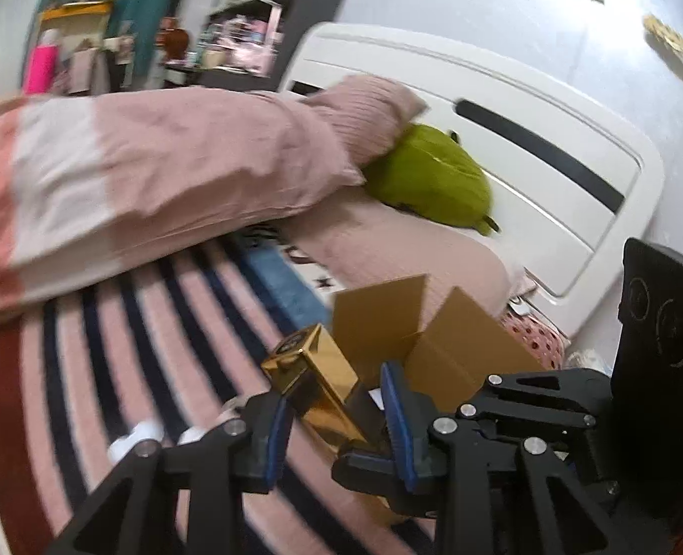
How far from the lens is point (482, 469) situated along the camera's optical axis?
2.36 inches

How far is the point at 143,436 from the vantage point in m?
0.223

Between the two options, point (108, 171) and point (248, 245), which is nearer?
point (108, 171)

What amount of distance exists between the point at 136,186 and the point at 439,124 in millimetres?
786

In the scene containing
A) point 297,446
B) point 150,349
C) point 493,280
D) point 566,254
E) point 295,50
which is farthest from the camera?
point 295,50

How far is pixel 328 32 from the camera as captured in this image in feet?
3.300

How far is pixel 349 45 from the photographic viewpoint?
0.949m

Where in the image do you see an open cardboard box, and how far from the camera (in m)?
[420, 345], 0.344 m

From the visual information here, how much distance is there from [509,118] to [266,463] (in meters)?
0.876

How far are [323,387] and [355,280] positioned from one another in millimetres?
417

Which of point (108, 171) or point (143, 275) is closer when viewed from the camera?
point (108, 171)

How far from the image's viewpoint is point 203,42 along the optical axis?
3.662 ft

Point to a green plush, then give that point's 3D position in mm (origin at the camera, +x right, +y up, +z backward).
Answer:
[433,181], at (201, 213, -632)

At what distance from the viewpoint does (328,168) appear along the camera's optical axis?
49.7cm

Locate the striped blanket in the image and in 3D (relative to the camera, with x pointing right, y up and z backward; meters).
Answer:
(91, 376), at (-0.290, -0.111, -0.253)

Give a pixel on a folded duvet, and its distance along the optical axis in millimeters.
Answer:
(131, 170), 344 millimeters

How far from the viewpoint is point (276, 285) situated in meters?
0.497

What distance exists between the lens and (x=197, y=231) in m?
0.433

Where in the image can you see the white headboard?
(540,150)

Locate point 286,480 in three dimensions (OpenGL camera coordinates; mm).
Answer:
(-55, -203, -254)

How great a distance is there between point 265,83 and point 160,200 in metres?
1.159

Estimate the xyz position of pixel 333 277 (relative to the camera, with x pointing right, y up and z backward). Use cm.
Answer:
(-1.4, 0.0, -55.5)
